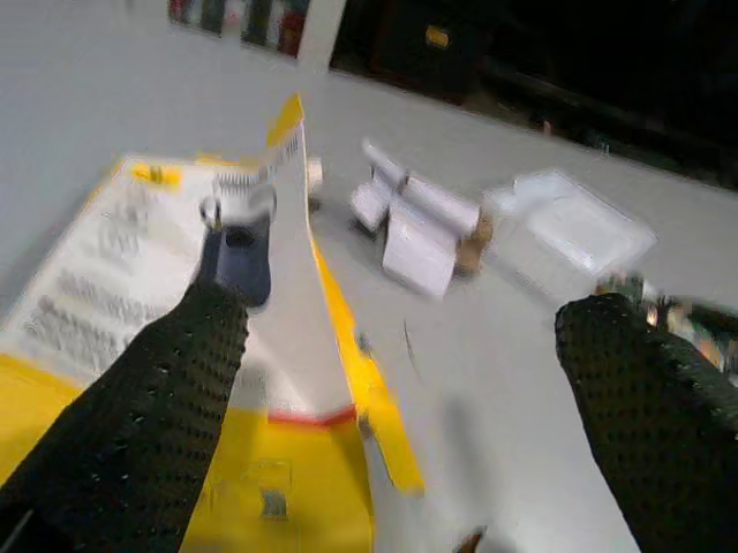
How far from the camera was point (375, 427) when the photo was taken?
0.453 feet

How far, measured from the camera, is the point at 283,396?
0.142 metres

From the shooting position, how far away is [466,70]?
99.2 cm

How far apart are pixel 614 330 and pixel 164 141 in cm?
28.4

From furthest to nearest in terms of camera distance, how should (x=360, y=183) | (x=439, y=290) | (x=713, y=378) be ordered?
(x=360, y=183) > (x=439, y=290) > (x=713, y=378)

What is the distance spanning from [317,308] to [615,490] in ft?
0.359

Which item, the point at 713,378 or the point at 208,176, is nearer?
the point at 713,378

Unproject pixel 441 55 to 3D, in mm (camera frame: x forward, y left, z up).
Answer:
(963, -148, 449)

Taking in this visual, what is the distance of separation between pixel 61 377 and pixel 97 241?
0.061 meters

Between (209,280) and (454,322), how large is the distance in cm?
13.0

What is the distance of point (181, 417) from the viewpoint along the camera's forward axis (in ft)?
0.227

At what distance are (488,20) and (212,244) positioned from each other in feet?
3.066

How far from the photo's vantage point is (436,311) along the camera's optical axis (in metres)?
0.251

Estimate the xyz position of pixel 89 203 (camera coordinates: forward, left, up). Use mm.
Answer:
(180, 108, 27)

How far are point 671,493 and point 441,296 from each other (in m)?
0.195

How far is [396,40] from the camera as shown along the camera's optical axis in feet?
3.061

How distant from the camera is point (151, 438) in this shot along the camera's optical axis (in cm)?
6.1

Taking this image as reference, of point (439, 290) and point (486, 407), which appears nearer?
point (486, 407)

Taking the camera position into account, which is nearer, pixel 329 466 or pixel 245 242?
pixel 329 466

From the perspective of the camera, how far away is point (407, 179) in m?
0.278

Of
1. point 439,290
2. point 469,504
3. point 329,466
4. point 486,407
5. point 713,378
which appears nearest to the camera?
point 713,378

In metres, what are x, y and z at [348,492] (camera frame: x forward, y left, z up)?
(0.123, 0.005, -0.058)

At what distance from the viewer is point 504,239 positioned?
31.4 centimetres
